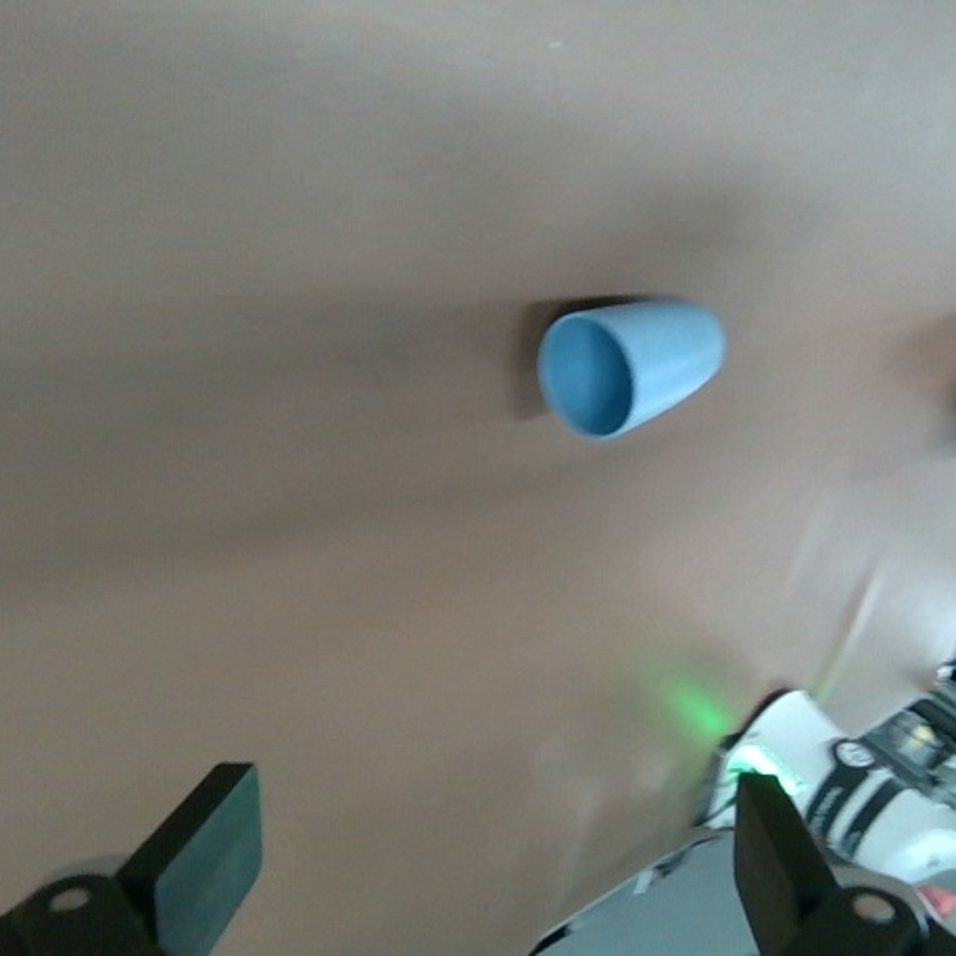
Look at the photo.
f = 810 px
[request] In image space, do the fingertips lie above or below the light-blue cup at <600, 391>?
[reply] In the picture, the fingertips are below the light-blue cup at <600, 391>.
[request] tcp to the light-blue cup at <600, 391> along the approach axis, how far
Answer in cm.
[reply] Around 36 centimetres forward.
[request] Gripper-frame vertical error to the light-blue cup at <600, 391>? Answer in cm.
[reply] Move 11 centimetres up.
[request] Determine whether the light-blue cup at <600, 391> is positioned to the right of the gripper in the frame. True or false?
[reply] true
